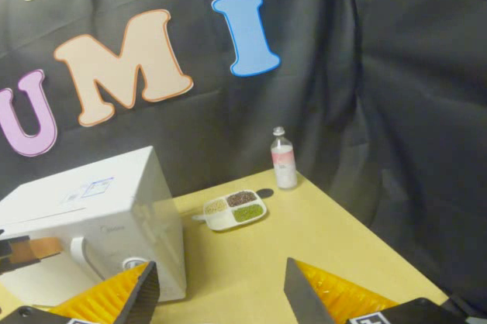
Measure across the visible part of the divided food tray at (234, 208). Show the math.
Physical size ≈ 16.1 cm
Edge pixels: (204, 220), (263, 201)
Size in the image = √((263 − 204)² + (220 − 201)²) = 62 px
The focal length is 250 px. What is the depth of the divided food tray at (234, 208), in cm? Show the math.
Distance = focal length × physical size / size in the image = 250 × 16.1 / 62 = 64.9 cm
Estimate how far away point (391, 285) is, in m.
0.276
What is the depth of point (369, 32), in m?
0.592
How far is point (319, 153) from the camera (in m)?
0.800
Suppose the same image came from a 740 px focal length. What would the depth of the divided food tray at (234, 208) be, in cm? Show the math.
Distance = focal length × physical size / size in the image = 740 × 16.1 / 62 = 192.2 cm
